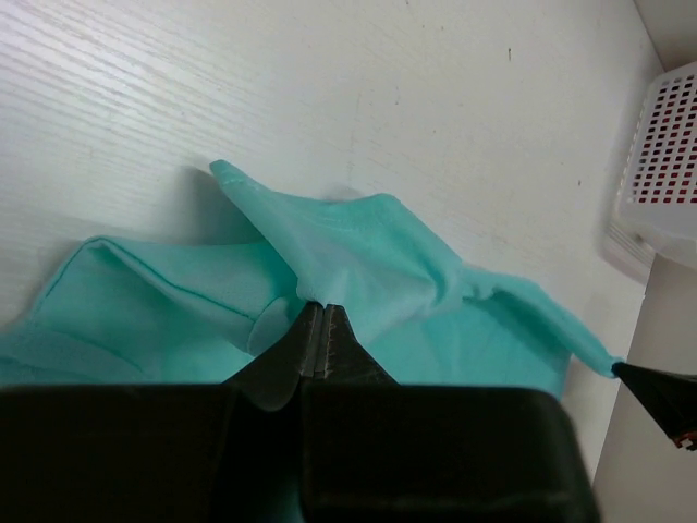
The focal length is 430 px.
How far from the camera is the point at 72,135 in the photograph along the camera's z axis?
17.0 centimetres

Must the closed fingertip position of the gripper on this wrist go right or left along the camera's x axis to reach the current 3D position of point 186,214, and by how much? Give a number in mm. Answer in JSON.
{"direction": "left", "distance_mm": 68}

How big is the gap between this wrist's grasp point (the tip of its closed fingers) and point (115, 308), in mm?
102

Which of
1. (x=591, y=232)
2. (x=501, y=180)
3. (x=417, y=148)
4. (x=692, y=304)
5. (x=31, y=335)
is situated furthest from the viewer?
(x=692, y=304)

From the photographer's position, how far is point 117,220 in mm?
186

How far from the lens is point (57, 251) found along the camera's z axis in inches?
6.84

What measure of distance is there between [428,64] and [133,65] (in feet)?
0.645

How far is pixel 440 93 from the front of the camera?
307 mm

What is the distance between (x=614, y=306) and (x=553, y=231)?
0.925 ft

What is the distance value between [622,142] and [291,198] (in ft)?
1.680

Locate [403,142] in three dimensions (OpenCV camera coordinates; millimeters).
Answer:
(43, -84, 290)

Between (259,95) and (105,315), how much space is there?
129mm

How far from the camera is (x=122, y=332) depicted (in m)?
0.191

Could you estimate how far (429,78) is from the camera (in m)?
0.297

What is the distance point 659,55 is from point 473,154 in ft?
1.414

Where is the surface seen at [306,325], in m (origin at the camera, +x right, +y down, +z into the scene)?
(-0.009, 0.017, 0.119)

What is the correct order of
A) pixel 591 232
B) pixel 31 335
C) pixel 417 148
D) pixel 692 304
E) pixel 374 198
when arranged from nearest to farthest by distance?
pixel 31 335
pixel 374 198
pixel 417 148
pixel 591 232
pixel 692 304

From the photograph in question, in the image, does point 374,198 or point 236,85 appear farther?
point 374,198

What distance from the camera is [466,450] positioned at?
3.1 cm

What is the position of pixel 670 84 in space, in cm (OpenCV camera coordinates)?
(42.6, -23.4, 54.6)

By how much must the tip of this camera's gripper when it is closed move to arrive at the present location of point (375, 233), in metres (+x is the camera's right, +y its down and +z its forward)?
(0.027, -0.036, 0.113)

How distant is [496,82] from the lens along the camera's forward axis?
1.144 feet

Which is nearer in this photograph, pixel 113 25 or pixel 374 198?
pixel 113 25

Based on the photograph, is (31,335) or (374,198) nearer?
(31,335)

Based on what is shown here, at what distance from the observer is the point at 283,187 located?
0.237 metres

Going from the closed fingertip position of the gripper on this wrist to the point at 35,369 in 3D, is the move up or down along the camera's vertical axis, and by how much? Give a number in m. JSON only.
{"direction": "down", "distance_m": 0.026}

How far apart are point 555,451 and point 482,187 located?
0.359 meters
